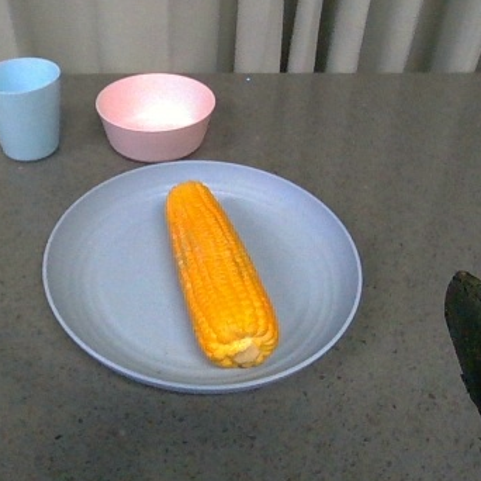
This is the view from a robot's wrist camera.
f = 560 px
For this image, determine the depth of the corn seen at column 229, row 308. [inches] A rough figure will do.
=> 13in
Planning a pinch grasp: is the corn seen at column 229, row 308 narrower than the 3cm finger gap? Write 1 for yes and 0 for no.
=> 0
